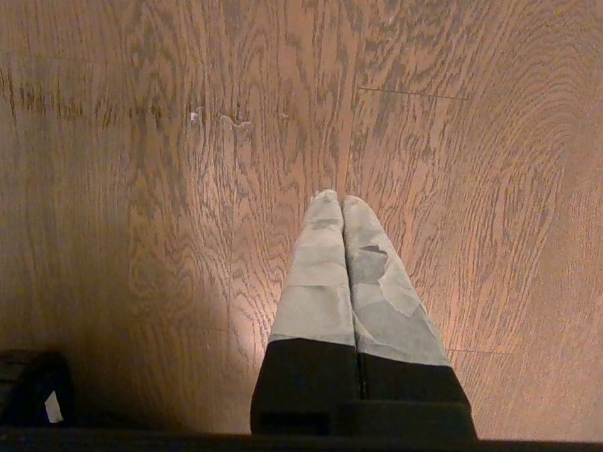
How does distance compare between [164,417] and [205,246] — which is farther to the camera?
[164,417]

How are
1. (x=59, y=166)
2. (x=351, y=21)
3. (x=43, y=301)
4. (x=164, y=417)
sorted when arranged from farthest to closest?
1. (x=164, y=417)
2. (x=43, y=301)
3. (x=59, y=166)
4. (x=351, y=21)

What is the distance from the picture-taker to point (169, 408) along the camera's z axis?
0.572 meters

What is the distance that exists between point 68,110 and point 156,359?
33.2cm

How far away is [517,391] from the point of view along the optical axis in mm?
571

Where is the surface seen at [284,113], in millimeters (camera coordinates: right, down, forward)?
(-19, -127, 460)

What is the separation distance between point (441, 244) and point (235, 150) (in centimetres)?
27.7

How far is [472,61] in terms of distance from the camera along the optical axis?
0.446 m

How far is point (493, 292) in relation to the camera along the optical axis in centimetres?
52.7

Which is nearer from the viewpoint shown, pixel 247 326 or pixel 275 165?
pixel 275 165

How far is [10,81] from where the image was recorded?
44.8 centimetres

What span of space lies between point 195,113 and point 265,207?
13.4 cm

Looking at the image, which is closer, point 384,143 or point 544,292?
point 384,143

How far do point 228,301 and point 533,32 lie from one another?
47.2cm

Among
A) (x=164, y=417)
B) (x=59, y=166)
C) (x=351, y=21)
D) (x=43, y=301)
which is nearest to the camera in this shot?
(x=351, y=21)

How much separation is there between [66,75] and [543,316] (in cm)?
65.8

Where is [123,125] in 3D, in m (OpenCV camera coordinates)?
(-0.203, -0.114, 0.463)

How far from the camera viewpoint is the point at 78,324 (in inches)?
21.00

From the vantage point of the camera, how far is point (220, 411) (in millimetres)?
574

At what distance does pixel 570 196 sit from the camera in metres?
0.491

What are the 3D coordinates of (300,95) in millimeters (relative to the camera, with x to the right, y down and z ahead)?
(-1, -146, 455)

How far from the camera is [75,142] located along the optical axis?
1.533 feet

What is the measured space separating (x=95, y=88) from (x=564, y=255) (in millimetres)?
601
